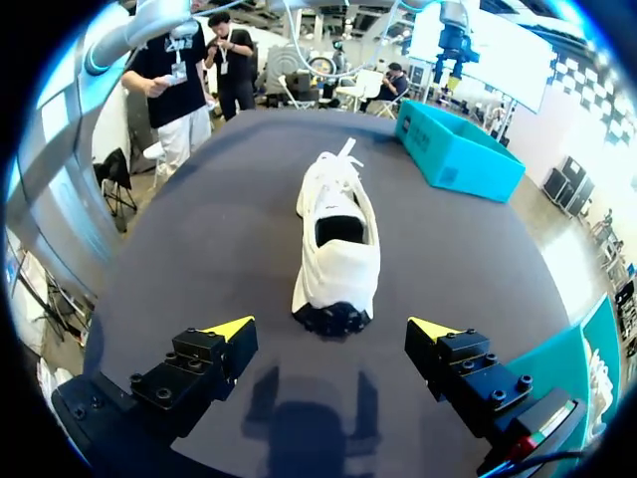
What's the camera depth reading for the point at column 386, row 101?
3023 millimetres.
From the camera, how far is the point at column 246, row 159?
445 millimetres.
If I'm looking through this camera, how far away is the point at column 454, row 144?
354 millimetres.
Checking: how far is the point at column 443, row 395 from the shoe at pixel column 335, row 242?
118 millimetres.
